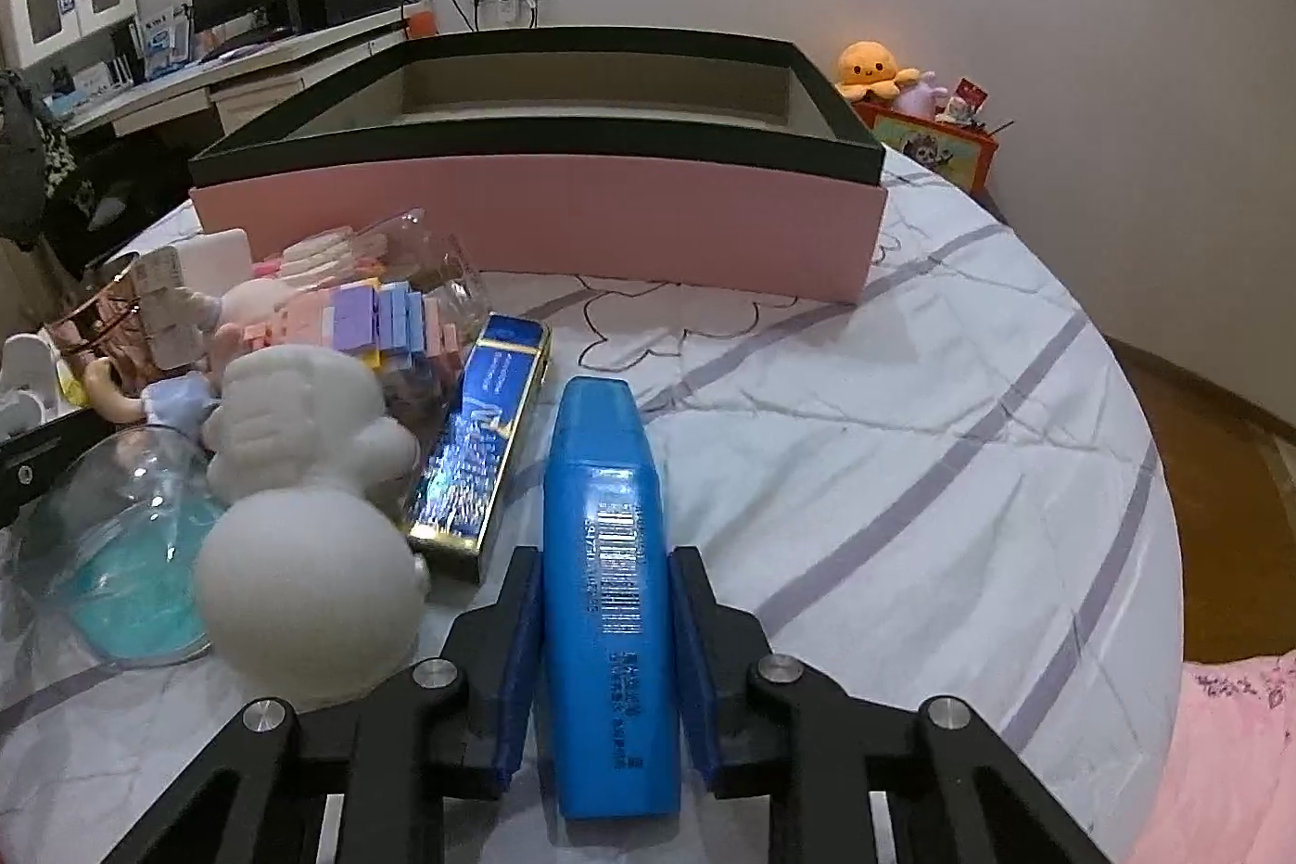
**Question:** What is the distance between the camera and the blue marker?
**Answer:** approx. 11.1 cm

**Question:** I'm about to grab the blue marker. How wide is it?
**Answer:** approx. 2.4 cm

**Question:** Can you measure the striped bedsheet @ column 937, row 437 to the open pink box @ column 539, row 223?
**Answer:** approx. 14.8 cm

